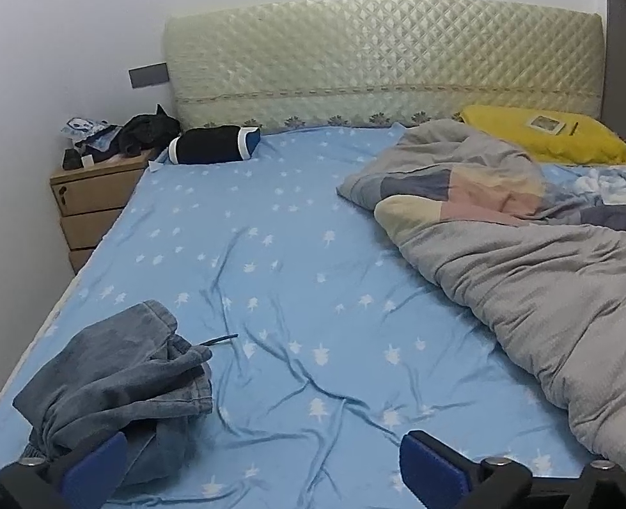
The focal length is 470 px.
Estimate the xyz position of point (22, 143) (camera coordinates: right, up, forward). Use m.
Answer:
(-1.001, 0.425, 1.440)

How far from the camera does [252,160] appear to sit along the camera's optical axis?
1581 mm

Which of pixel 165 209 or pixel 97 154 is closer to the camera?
pixel 165 209

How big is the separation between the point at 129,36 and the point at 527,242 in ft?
5.55

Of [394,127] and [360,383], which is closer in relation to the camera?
[360,383]

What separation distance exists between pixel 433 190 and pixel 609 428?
64.0cm

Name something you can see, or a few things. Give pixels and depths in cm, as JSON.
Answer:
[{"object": "padded headboard", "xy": [384, 56], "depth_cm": 167.3}, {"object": "yellow pillow", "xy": [548, 134], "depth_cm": 150.0}, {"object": "wooden nightstand", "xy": [94, 201], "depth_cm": 164.8}, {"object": "rumpled grey quilt", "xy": [607, 316], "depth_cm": 58.5}, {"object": "black bolster", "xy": [211, 147], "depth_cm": 159.8}, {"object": "denim", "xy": [117, 385], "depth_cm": 51.3}]

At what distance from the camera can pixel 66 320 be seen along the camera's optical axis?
88.7 centimetres

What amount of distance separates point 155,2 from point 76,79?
0.49 meters

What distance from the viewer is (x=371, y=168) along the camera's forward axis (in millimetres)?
1348

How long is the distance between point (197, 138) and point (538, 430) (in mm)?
1409

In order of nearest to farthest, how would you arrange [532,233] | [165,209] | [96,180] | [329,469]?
[329,469]
[532,233]
[165,209]
[96,180]

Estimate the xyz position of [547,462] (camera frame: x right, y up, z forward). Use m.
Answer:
(0.320, -0.262, 0.542)

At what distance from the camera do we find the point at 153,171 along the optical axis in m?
1.59

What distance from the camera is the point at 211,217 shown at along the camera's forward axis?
122.9 centimetres

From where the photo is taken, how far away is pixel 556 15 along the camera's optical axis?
152.7cm

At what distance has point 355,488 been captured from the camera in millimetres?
542

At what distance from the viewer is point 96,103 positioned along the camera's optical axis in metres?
1.86
